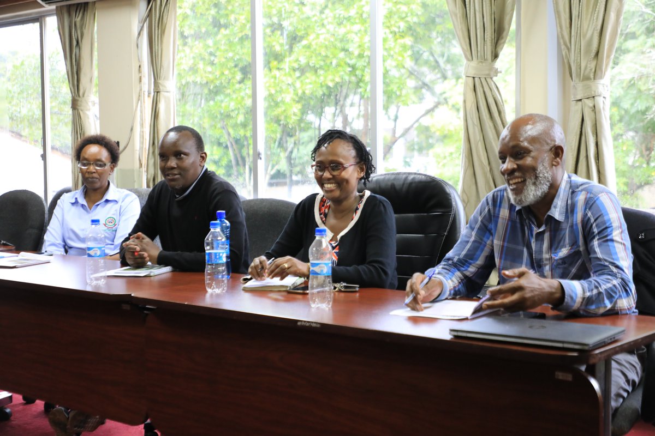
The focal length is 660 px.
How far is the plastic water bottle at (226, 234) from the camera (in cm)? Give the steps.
Opposite edges: (217, 211), (229, 277)
Physical span ≈ 28.6 cm
Apparent span = √((229 − 217)² + (277 − 211)²) = 67 px
Distance = focal length × physical span ÷ apparent span = 660 × 28.6 ÷ 67 = 281.7 cm
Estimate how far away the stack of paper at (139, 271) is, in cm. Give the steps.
Opposite edges: (106, 271), (172, 271)
Physical span ≈ 27.4 cm
Apparent span = 172 − 106 = 66 px
Distance = focal length × physical span ÷ apparent span = 660 × 27.4 ÷ 66 = 274.0 cm
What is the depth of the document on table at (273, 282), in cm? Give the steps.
Opposite edges: (241, 287), (303, 281)
Physical span ≈ 22.4 cm
Apparent span = √((303 − 241)² + (287 − 281)²) = 62 px
Distance = focal length × physical span ÷ apparent span = 660 × 22.4 ÷ 62 = 238.5 cm
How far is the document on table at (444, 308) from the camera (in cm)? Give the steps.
Opposite edges: (397, 315), (492, 309)
Physical span ≈ 27.6 cm
Apparent span = √((492 − 397)² + (315 − 309)²) = 95 px
Distance = focal length × physical span ÷ apparent span = 660 × 27.6 ÷ 95 = 191.7 cm
